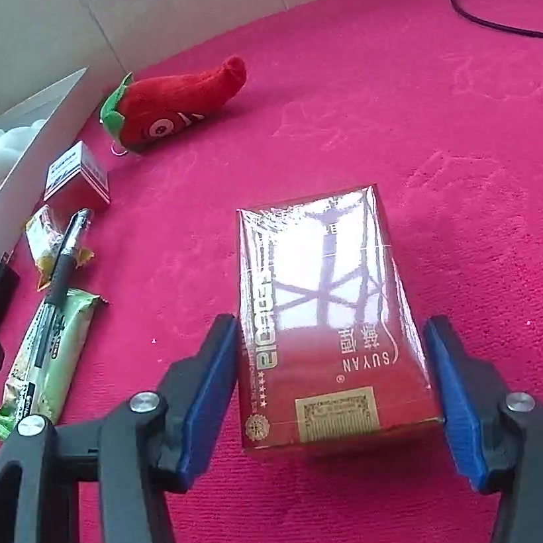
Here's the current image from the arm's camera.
**Tell me the distance from the camera to the red cigarette box at x=331, y=367. Round it.**
10 centimetres

**Give me the width of the red cigarette box at x=331, y=367, please. Round it.**
5 centimetres

